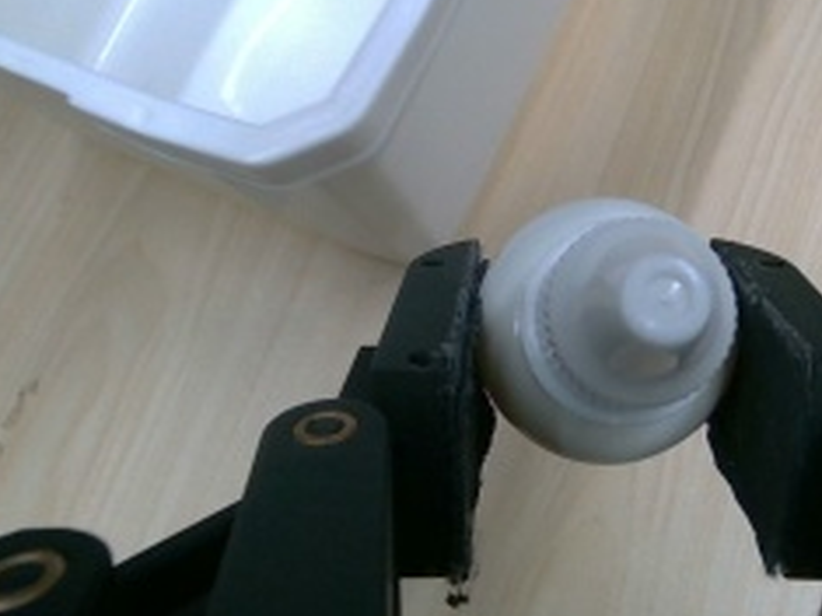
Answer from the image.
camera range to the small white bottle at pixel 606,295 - 7.8 centimeters
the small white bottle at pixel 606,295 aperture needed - 2.8 centimeters
